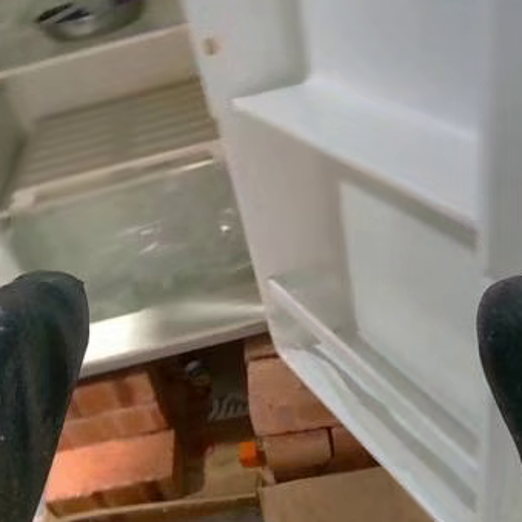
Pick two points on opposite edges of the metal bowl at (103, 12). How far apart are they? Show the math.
True size ≈ 13.3 cm
Edge pixels: (42, 28), (143, 3)
Apparent size = sqrt((143 - 42)^2 + (28 - 3)^2) = 104 px
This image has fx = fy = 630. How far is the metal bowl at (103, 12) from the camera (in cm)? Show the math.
Depth = focal length * true size / apparent size = 630 * 13.3 / 104 = 80.6 cm
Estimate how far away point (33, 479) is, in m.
0.081
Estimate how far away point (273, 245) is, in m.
0.665
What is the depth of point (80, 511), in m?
0.948
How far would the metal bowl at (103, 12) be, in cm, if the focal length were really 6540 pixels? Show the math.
Depth = focal length * true size / apparent size = 6540 * 13.3 / 104 = 836.4 cm
